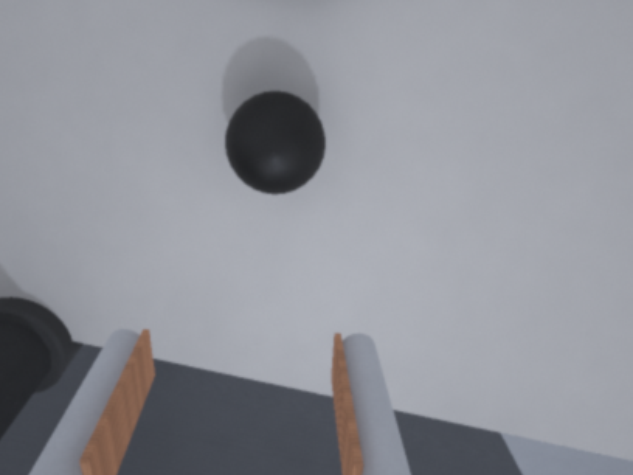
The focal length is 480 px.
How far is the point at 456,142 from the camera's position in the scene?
36.3 centimetres

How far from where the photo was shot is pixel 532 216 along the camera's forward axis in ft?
1.27

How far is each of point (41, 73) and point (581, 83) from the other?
0.38 m

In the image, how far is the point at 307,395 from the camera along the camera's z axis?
88.5 centimetres

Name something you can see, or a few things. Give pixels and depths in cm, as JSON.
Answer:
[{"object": "ball", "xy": [275, 142], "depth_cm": 29.0}]

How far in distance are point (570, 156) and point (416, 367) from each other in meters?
0.21

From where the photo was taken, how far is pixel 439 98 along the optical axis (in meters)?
0.35

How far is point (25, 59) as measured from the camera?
0.33m

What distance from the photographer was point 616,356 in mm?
442

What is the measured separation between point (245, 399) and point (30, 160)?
0.59m

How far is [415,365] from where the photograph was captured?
43.7cm

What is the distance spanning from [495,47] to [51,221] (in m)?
0.35

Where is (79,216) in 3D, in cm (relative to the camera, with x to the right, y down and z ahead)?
(-18.5, -1.6, 37.0)

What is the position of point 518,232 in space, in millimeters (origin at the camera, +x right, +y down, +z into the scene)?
(159, -4, 392)

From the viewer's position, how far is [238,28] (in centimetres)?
32.7
